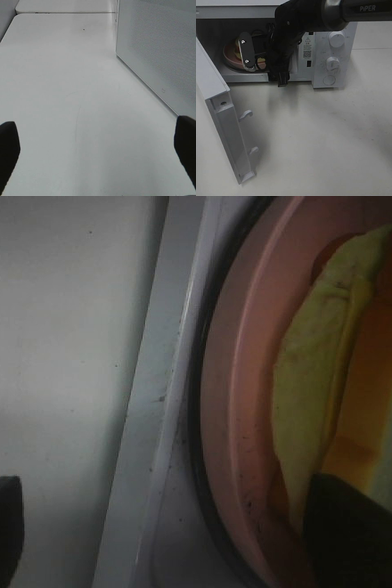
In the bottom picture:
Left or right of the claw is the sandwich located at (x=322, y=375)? right
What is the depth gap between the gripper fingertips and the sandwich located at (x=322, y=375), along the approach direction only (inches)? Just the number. 3.1
